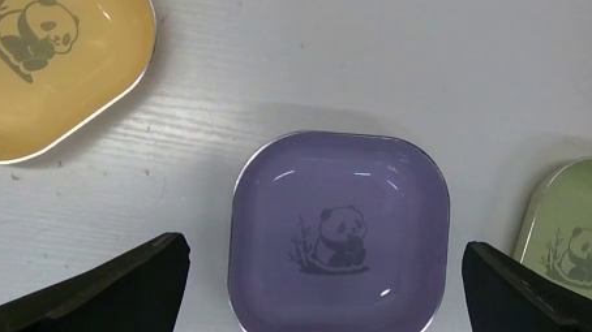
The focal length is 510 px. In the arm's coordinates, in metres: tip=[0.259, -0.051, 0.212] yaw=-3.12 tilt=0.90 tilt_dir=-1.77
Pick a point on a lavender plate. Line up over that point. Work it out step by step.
Lavender plate: at (340, 215)
Going straight down, the gripper lands at: (255, 210)
Error right in the image ≈ 0.059 m
Error up in the image ≈ -0.003 m
Image right, in the arm's axes = (cos(yaw), sin(yaw)) = (cos(-3.12), sin(-3.12)) = (-1.000, -0.022)
Image up, in the arm's axes = (-sin(yaw), cos(yaw)) = (0.022, -1.000)
Move = error right × image right + error up × image up = 0.059 × (-1.000, -0.022) + (-0.003) × (0.022, -1.000) = (-0.059, 0.002) m
Goal = tip + move = (0.259, -0.051) + (-0.059, 0.002) = (0.200, -0.049) m
Length of the move = √((-0.059)² + 0.002²) = 0.059 m
Lined up before the move (within 0.02 m)? 0.059 ≥ 0.02, so no
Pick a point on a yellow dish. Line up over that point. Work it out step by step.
Yellow dish: at (39, 17)
Going straight down, the gripper lands at: (255, 210)
Error right in the image ≈ -0.130 m
Error up in the image ≈ 0.116 m
Image right, in the arm's axes = (cos(yaw), sin(yaw)) = (cos(-3.12), sin(-3.12)) = (-1.000, -0.022)
Image up, in the arm's axes = (-sin(yaw), cos(yaw)) = (0.022, -1.000)
Move = error right × image right + error up × image up = -0.130 × (-1.000, -0.022) + 0.116 × (0.022, -1.000) = (0.133, -0.113) m
Goal = tip + move = (0.259, -0.051) + (0.133, -0.113) = (0.392, -0.164) m
Length of the move = √(0.133² + (-0.113)²) = 0.175 m
Lined up before the move (within 0.02 m)? 0.175 ≥ 0.02, so no
